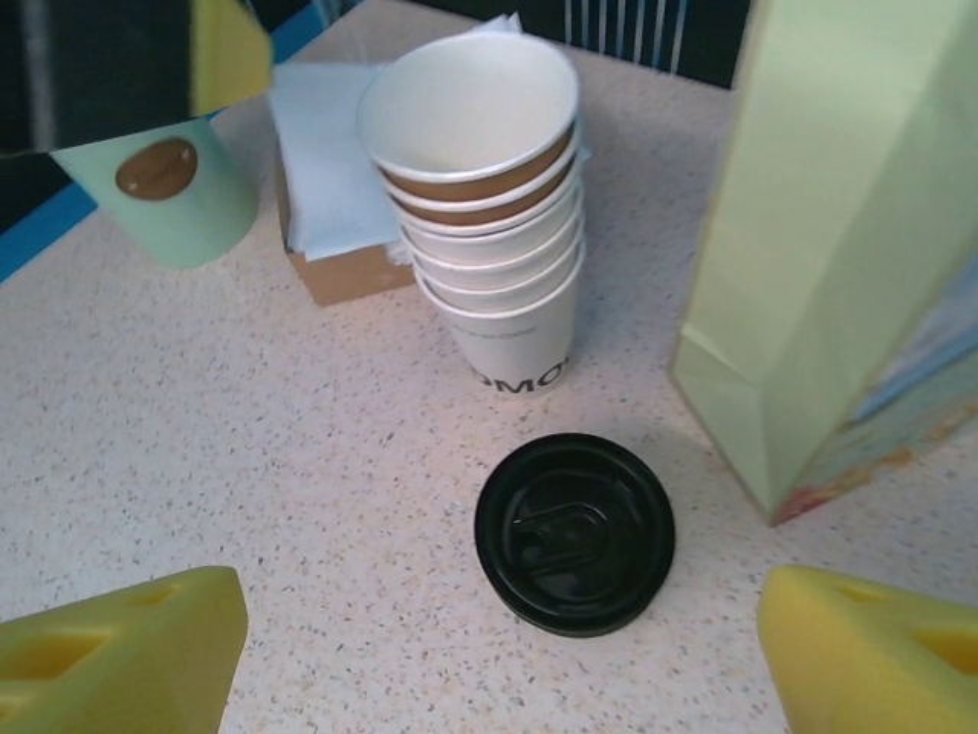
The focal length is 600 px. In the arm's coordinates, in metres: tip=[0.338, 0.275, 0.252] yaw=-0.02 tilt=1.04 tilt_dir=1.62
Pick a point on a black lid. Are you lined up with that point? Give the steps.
Black lid: pixel (573, 532)
Spot straight below the gripper: (561, 707)
Gap right in the image ≈ 0.013 m
Gap up in the image ≈ 0.070 m
Image right, in the arm's axes = (cos(yaw), sin(yaw)) = (cos(-0.02), sin(-0.02)) = (1.000, -0.020)
Image up, in the arm's axes = (-sin(yaw), cos(yaw)) = (0.020, 1.000)
Move = gap right × image right + gap up × image up = 0.013 × (1.000, -0.020) + 0.070 × (0.020, 1.000) = (0.014, 0.070) m
Goal = tip + move = (0.338, 0.275) + (0.014, 0.070) = (0.352, 0.345) m
Length of the move = √(0.014² + 0.070²) = 0.071 m
Lined up (within 0.02 m)? 0.071 ≥ 0.02, so no
